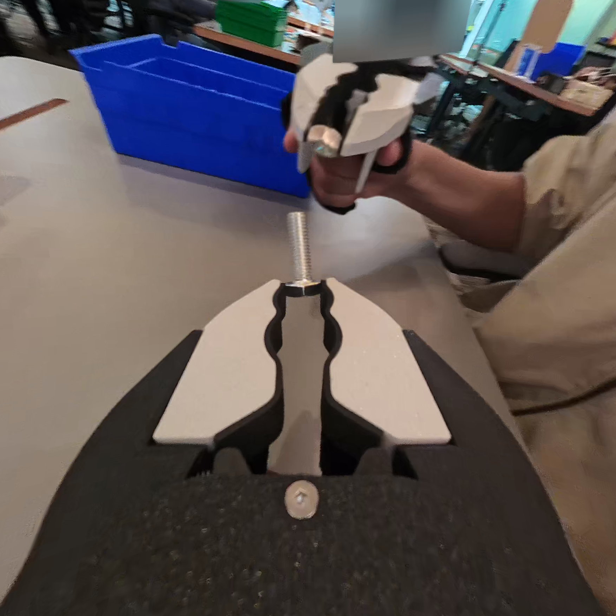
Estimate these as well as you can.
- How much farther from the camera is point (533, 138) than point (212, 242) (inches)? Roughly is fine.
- 67 in.
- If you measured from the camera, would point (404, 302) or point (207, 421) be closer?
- Point (207, 421).
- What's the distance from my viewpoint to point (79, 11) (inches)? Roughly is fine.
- 97 in.
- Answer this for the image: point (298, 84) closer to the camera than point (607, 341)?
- Yes.
